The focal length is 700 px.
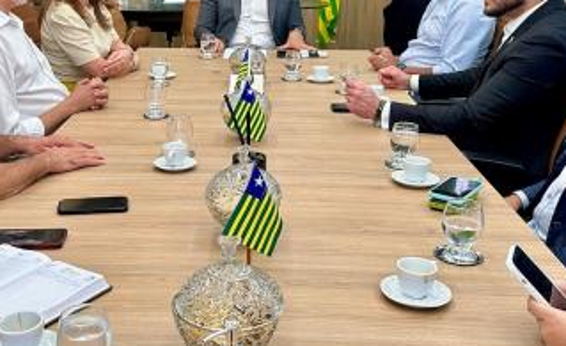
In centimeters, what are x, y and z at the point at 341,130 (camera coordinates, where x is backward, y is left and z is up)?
(-242, -20, 15)

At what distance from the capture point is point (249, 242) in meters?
1.19

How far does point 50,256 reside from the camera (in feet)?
4.63

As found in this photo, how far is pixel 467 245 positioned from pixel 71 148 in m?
1.14

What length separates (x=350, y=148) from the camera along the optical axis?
2.21 meters

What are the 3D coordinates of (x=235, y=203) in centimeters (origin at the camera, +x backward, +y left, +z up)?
(-149, 10, -6)

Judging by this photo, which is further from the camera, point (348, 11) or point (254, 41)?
point (348, 11)

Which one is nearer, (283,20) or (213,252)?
(213,252)

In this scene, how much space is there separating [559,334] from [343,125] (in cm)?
145

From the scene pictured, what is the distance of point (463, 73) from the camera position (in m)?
3.32

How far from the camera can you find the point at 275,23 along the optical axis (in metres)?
4.62

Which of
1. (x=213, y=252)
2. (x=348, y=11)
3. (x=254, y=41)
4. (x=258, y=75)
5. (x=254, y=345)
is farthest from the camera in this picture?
(x=348, y=11)

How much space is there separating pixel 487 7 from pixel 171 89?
1346mm

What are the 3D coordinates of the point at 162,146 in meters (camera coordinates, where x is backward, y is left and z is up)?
(-2.16, 0.38, 0.08)

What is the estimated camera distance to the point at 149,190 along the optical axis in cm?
179

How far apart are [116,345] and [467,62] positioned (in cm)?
295

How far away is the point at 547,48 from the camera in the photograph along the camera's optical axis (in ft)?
8.27

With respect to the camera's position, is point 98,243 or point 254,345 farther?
point 98,243

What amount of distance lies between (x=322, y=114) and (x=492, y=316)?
148 cm

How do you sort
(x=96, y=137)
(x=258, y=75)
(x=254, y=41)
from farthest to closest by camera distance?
(x=254, y=41) > (x=258, y=75) > (x=96, y=137)

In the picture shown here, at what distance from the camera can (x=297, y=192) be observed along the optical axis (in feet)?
5.93

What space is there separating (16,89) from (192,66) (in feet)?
3.39

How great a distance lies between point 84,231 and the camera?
1.54 m
